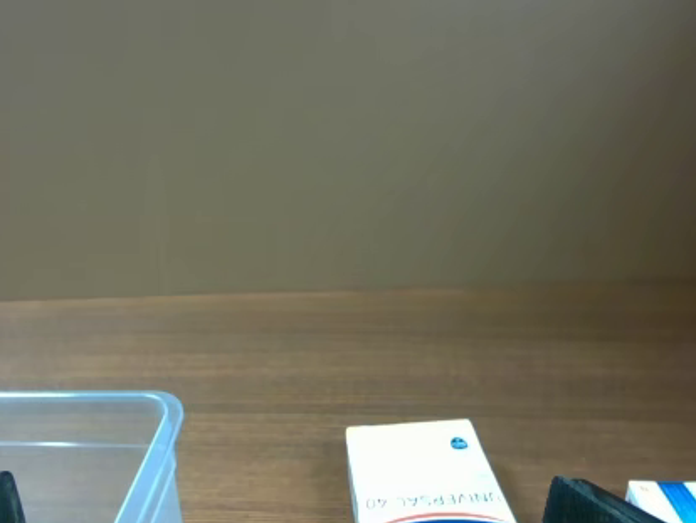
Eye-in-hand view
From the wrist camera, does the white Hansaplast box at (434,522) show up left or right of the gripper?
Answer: Confirmed: right.
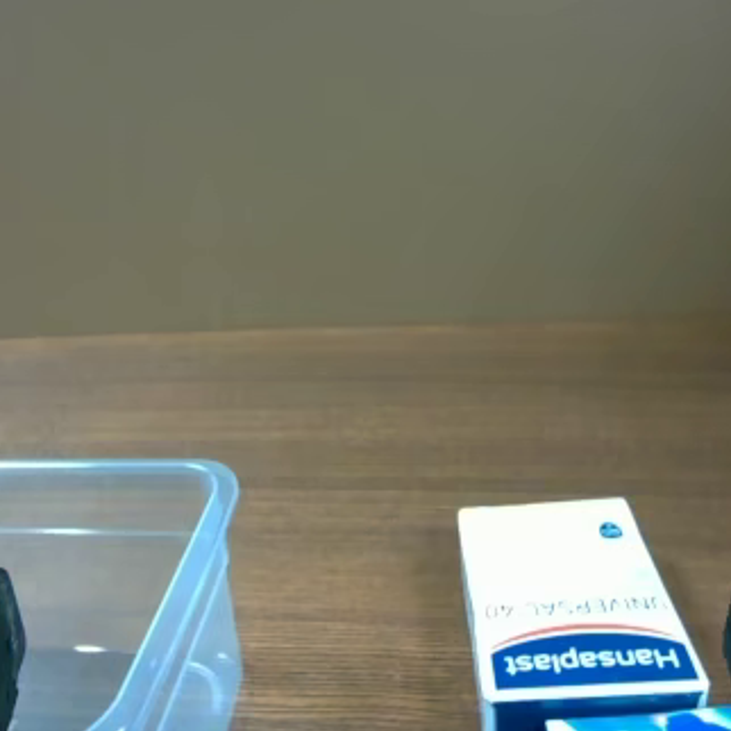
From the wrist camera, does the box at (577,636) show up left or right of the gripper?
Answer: Confirmed: right.
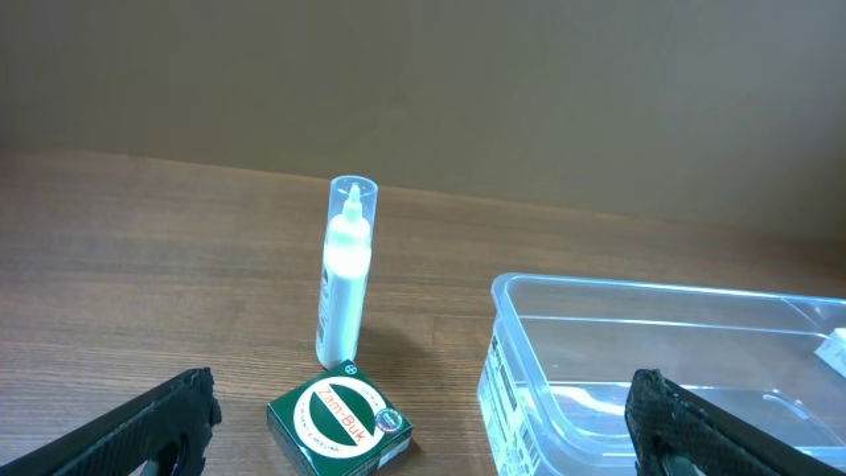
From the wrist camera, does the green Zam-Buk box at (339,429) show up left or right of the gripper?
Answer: Confirmed: left.
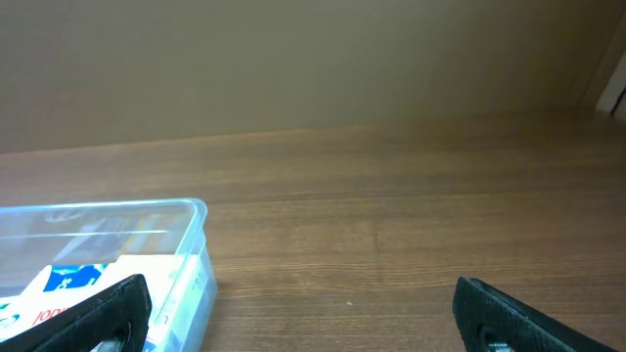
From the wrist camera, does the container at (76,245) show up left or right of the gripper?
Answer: Confirmed: left.
